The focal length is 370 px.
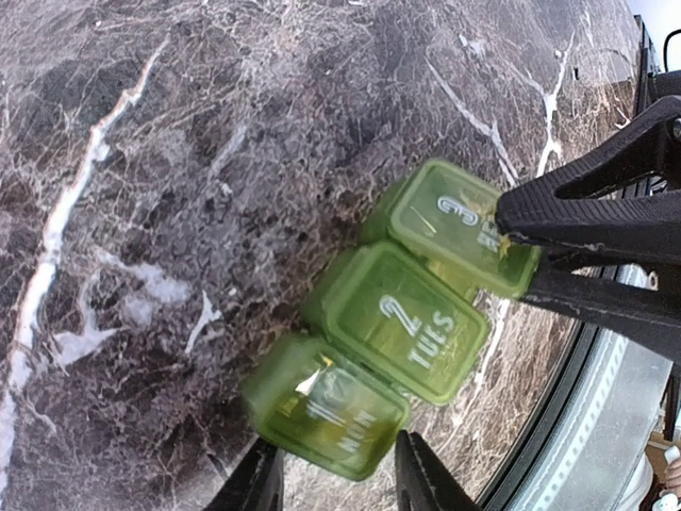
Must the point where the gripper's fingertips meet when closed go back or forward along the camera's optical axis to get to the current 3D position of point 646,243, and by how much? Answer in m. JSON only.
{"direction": "back", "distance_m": 0.032}

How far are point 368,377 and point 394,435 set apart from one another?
0.021m

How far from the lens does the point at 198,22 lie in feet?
0.288

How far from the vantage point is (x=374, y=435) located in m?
0.088

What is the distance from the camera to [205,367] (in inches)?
3.78

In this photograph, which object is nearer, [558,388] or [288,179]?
[288,179]

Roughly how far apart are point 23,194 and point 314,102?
0.088 meters

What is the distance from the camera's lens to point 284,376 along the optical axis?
8.1 centimetres

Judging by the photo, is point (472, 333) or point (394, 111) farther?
point (394, 111)

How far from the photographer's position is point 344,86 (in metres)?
0.111

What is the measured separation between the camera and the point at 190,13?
0.086 meters

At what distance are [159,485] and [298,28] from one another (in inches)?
5.96

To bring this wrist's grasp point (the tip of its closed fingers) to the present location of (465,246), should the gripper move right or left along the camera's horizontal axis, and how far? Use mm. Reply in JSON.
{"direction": "right", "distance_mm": 31}

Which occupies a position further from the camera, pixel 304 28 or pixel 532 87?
pixel 532 87

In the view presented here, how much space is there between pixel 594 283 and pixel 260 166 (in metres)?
0.095

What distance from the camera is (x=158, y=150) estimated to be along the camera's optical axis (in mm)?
87

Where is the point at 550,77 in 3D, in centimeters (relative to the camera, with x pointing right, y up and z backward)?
(13.2, 10.8, -17.4)

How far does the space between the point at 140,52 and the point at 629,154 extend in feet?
0.460

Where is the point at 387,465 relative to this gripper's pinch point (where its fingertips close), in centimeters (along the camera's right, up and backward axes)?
(2.0, -3.0, -3.7)

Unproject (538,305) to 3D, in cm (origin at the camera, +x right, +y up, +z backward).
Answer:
(5.4, -1.2, -8.5)

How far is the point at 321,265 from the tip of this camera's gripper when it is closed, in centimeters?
5.5

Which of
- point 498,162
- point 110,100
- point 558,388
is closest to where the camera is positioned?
point 110,100

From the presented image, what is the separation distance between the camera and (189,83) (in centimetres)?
8.9

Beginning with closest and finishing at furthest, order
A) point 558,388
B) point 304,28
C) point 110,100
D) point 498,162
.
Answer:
point 110,100
point 304,28
point 498,162
point 558,388

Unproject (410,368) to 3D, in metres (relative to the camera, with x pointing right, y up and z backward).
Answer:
(0.019, -0.027, -0.085)

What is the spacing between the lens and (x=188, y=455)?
0.307 feet

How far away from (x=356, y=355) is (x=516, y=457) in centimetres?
17.0
